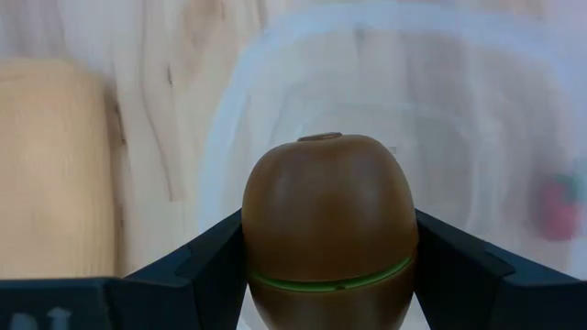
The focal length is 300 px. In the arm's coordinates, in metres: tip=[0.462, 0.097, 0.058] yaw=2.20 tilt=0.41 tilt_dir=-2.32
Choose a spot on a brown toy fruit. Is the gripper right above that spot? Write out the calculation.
Brown toy fruit: at (327, 225)
Going straight down, the gripper lands at: (323, 219)
Error right in the image ≈ 0.002 m
Error up in the image ≈ 0.004 m
Image right, in the arm's axes = (cos(yaw), sin(yaw)) = (cos(2.20), sin(2.20)) = (-0.589, 0.808)
Image up, in the arm's axes = (-sin(yaw), cos(yaw)) = (-0.808, -0.589)
Move = error right · image right + error up · image up = 0.002 · (-0.589, 0.808) + 0.004 · (-0.808, -0.589) = (-0.004, -0.001) m
Target = tip + move = (0.462, 0.097) + (-0.004, -0.001) = (0.458, 0.096) m
Distance to move = √((-0.004)² + (-0.001)²) = 0.004 m
Lined up (within 0.02 m)? 0.004 < 0.02, so yes
